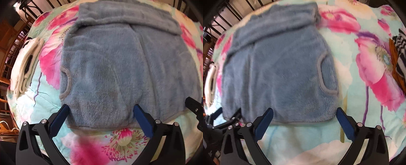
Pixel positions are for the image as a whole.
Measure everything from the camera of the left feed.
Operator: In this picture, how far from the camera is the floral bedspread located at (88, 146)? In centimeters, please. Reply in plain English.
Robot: The distance from the camera to the floral bedspread located at (88, 146) is 10.8 cm.
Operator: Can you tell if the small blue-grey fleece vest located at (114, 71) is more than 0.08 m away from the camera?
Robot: Yes
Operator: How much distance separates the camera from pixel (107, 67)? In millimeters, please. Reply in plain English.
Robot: Pixel (107, 67) is at a depth of 137 mm.
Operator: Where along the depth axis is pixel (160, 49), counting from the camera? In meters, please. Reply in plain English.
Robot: From the viewpoint of this photo, pixel (160, 49) is 0.126 m away.
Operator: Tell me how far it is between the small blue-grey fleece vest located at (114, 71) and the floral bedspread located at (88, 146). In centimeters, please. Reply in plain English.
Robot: Taking depth into account, the small blue-grey fleece vest located at (114, 71) and the floral bedspread located at (88, 146) are 14.6 cm apart.
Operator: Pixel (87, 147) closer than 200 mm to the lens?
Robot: Yes
